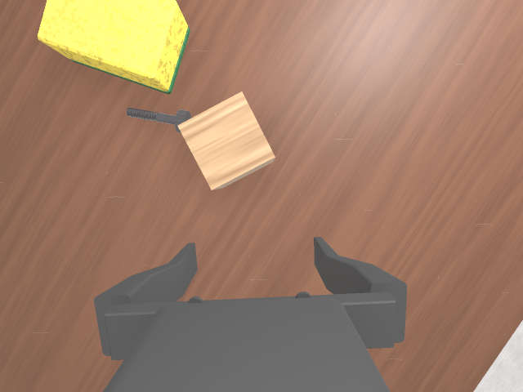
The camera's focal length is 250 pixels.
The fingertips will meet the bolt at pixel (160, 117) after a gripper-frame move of 83 millimetres left, 88 millimetres up and 87 millimetres forward.
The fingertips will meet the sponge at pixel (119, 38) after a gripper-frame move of 102 millimetres left, 142 millimetres up and 68 millimetres forward.
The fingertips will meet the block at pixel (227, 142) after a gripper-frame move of 20 millimetres left, 64 millimetres up and 46 millimetres forward.
